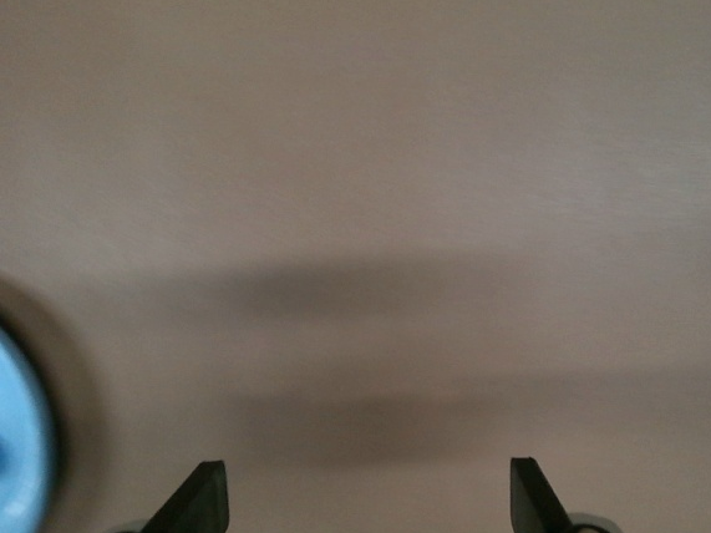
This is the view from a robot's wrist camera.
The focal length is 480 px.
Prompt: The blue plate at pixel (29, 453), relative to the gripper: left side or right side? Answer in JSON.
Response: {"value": "left"}

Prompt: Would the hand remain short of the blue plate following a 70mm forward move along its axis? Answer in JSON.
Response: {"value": true}

